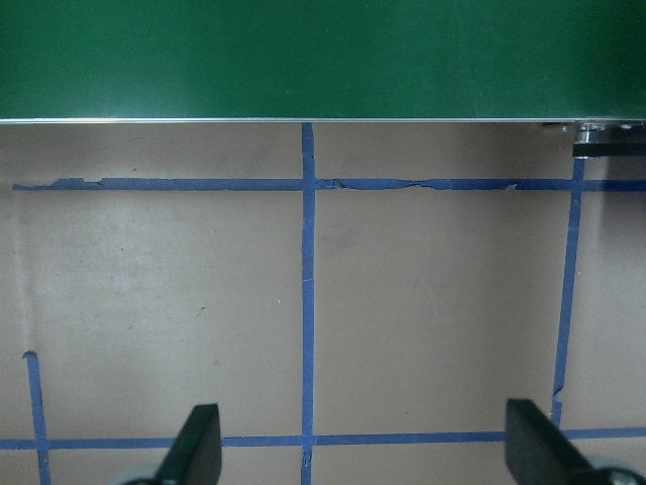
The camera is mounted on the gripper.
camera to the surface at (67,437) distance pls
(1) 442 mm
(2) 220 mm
1
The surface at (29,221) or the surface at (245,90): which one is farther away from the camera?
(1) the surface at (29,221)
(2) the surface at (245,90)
1
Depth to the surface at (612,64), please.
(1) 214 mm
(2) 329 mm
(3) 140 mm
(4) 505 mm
2
